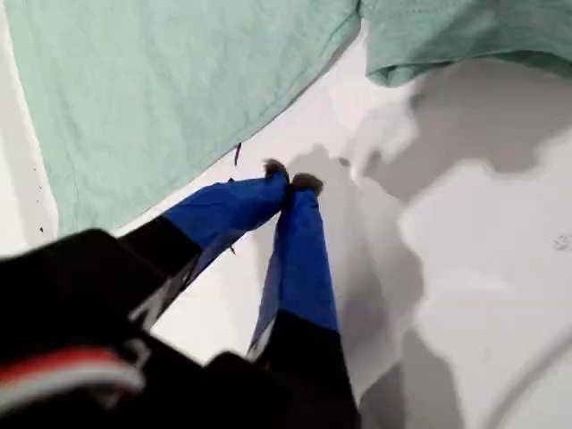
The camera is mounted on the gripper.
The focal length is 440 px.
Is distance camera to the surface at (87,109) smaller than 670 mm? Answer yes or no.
yes

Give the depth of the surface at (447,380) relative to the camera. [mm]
Estimated at 163 mm.

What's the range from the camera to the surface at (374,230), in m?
Roughly 0.180 m from the viewpoint.

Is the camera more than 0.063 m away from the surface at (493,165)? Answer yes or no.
yes

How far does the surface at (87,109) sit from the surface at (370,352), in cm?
Best guess: 21.7 cm.

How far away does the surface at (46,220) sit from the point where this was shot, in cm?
Depth: 29.7 cm.

